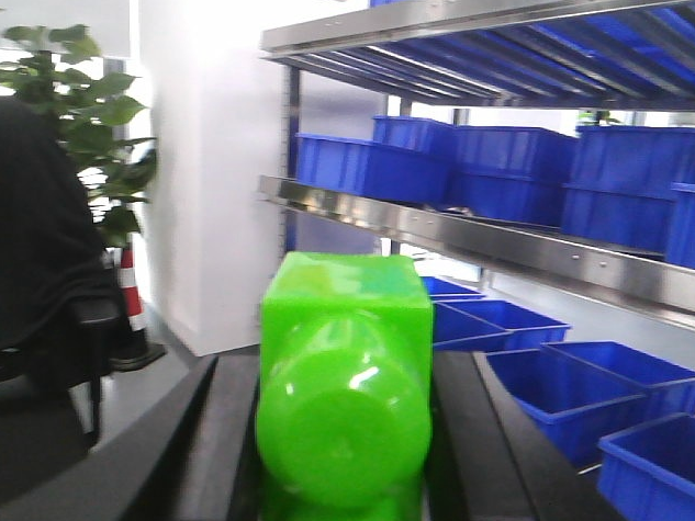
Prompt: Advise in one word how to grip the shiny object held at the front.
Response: Gently

Prompt: Say the depth of the spot at 612,471. [cm]
Response: 111.1 centimeters

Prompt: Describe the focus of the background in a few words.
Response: Slightly soft and blurry

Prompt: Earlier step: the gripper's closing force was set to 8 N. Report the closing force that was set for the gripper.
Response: The gripper's closing force was set to 8 N.

Prompt: Estimate the extra distance from the camera to the spot at 502,205 compared with the bright green plastic block at 347,304. [cm]
Response: 183.9 centimeters

Prompt: Work out how far the spot at 232,471 is from the camera's viewpoint. [cm]
Response: 7.9 centimeters

Prompt: From where this photo was taken, how far away is the spot at 456,412 in cm?
Response: 9.1 centimeters

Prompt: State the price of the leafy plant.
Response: I can't tell what the plant cost from a photo.

